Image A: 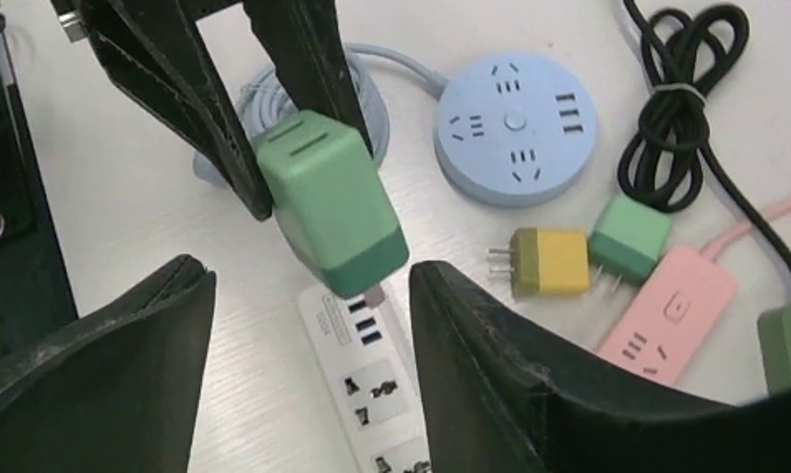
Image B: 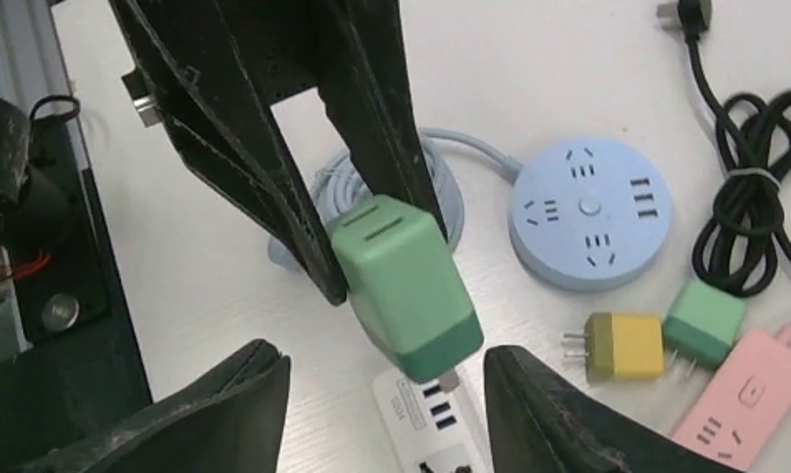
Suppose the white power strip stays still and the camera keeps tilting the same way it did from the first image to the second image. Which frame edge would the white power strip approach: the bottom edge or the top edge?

The bottom edge.

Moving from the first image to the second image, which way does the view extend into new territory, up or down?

Up.

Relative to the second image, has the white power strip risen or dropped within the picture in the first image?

Risen.

